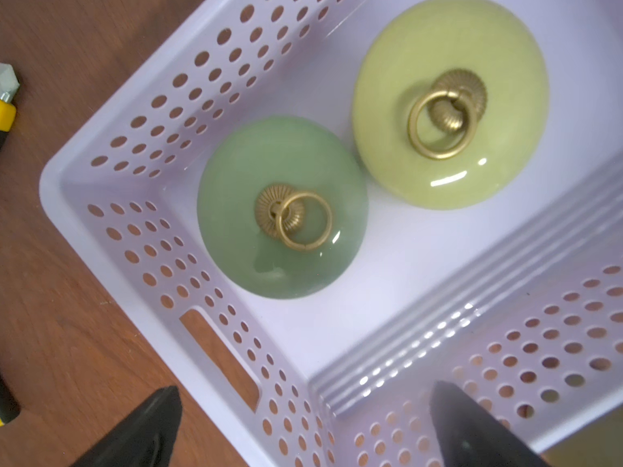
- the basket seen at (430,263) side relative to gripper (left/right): Right
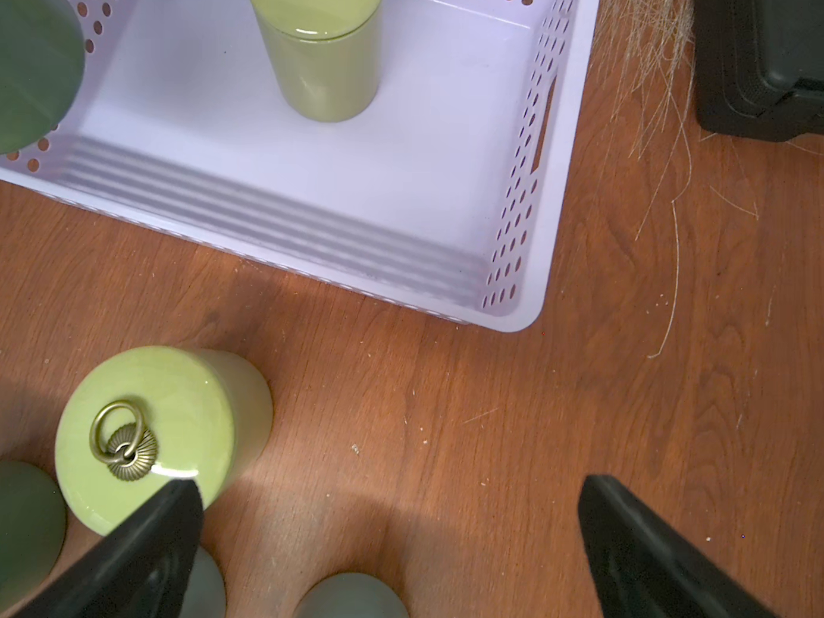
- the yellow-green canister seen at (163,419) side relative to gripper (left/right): Left
